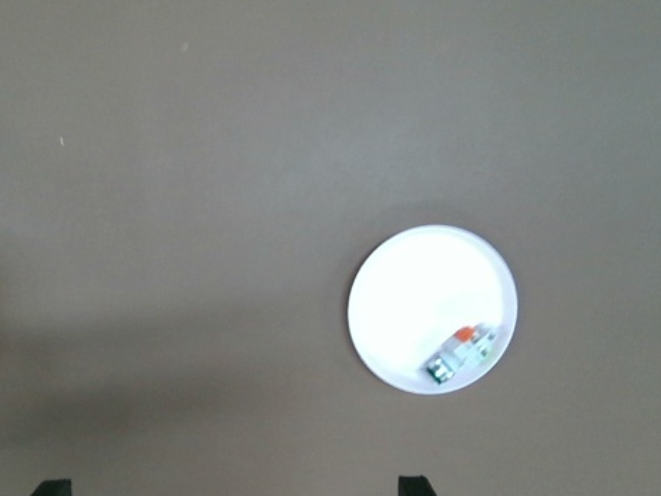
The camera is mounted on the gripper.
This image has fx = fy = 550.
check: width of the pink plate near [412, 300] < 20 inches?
yes
